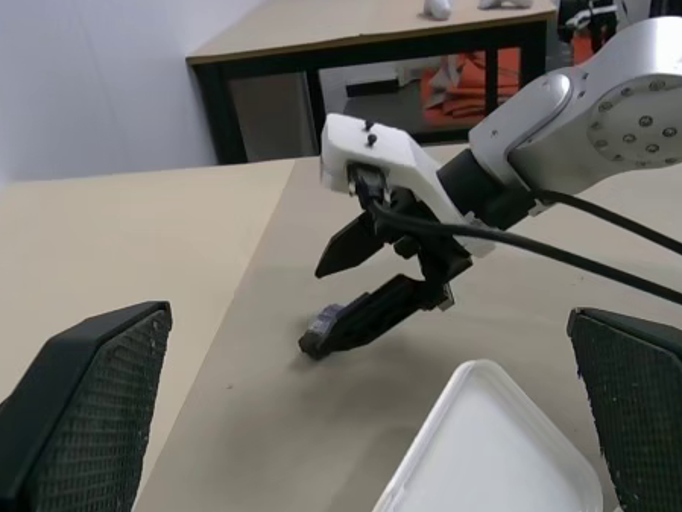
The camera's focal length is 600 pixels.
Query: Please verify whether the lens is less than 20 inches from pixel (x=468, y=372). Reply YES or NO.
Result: YES
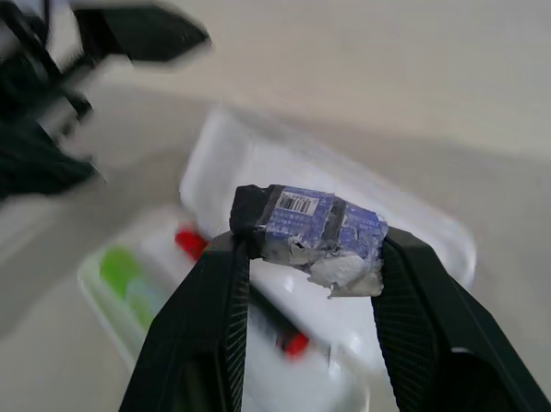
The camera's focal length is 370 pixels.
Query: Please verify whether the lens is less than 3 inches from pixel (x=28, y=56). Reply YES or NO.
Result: NO
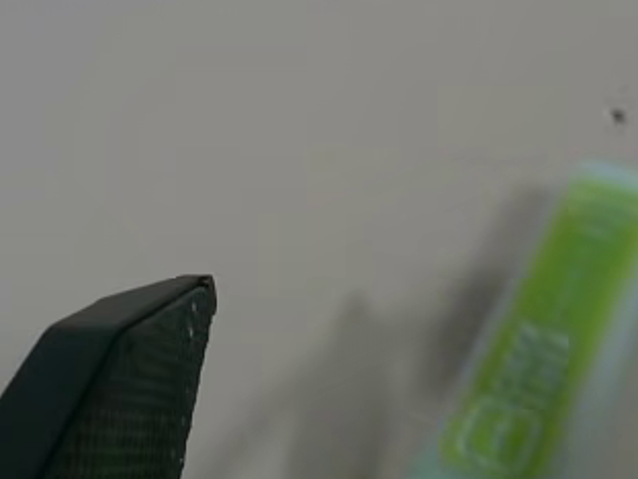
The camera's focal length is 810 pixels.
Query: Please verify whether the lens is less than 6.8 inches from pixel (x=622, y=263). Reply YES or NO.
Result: YES
